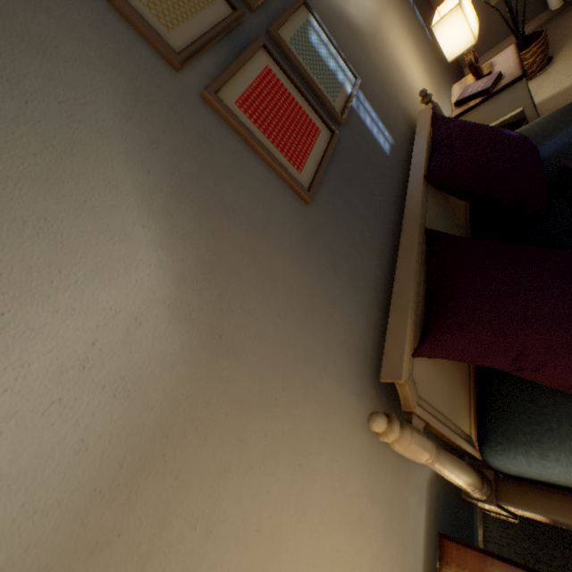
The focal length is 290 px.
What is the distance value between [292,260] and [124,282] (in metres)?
0.37

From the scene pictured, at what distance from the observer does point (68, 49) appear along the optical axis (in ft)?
1.56

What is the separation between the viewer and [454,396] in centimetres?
91

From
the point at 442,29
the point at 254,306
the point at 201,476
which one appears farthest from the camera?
the point at 442,29

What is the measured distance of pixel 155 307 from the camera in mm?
469

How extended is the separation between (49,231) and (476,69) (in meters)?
2.22

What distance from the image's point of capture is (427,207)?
1.14 m

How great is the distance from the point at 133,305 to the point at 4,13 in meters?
0.47

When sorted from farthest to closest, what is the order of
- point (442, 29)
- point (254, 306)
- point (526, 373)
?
point (442, 29)
point (526, 373)
point (254, 306)

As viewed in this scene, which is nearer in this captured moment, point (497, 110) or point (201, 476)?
point (201, 476)

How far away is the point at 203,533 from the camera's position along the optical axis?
0.44 m

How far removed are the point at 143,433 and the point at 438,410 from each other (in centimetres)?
77

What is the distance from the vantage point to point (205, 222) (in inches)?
22.3

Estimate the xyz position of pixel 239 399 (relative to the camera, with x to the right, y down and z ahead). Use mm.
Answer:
(-87, 210, 527)

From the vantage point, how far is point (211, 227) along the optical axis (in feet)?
1.88

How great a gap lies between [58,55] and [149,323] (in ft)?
1.50

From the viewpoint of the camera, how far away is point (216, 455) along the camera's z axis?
0.48m

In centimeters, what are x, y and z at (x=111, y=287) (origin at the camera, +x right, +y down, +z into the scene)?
(-27, 0, 44)

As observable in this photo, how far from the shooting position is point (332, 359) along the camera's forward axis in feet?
2.33

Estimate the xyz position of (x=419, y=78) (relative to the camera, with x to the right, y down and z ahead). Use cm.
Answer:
(85, -132, 182)

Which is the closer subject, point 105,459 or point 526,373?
point 105,459

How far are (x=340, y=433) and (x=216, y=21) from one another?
105 cm

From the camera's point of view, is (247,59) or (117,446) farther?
(247,59)
